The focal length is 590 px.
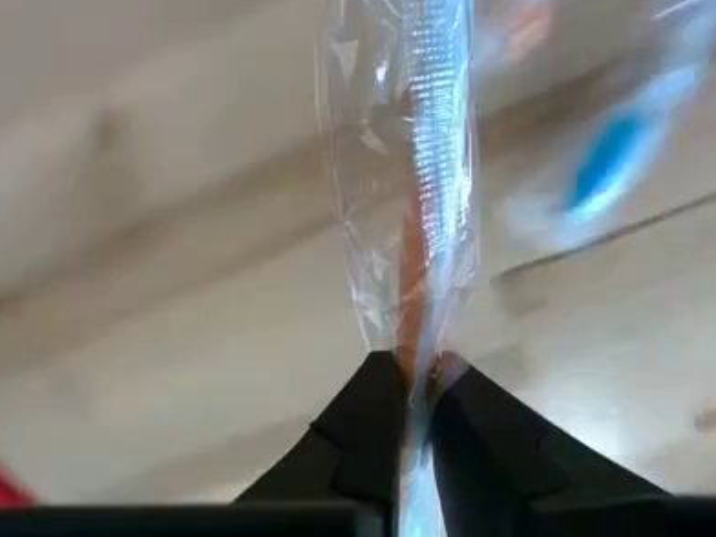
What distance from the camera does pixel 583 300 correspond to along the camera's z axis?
165 millimetres

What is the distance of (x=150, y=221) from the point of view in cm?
15.4

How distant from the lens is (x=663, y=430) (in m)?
0.19

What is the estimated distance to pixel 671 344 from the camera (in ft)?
0.56

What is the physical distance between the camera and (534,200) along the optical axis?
0.493 ft

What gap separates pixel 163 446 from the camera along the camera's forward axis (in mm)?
194

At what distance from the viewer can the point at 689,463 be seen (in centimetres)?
19.7

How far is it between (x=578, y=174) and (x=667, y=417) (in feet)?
0.30

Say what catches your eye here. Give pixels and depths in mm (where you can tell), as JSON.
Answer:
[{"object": "pale wooden plank counter", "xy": [64, 198], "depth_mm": 151}, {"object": "clear crinkled wrapper", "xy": [408, 161]}]

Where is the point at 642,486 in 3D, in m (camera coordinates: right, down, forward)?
(0.030, 0.023, 0.061)

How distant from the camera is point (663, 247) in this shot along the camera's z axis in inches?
6.16

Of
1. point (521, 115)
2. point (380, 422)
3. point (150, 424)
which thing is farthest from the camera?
point (150, 424)

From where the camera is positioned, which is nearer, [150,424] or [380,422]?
[380,422]

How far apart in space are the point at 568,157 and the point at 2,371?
172 millimetres

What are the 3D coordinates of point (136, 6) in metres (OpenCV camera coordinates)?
(-0.048, -0.056, 0.129)

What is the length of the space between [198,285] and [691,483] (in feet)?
0.59

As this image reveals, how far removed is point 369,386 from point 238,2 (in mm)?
89
